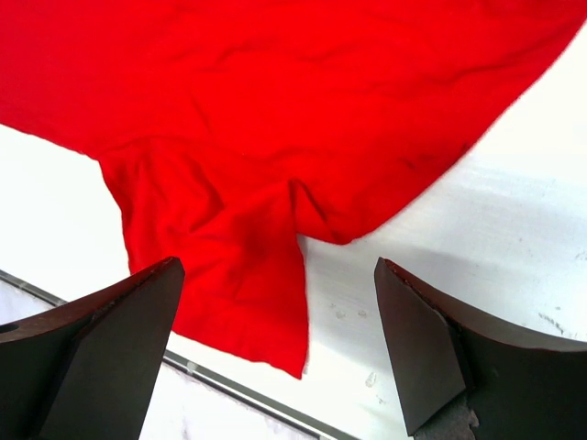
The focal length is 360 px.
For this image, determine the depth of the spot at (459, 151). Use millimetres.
Around 180 millimetres.
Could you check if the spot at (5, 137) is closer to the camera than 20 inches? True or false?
true
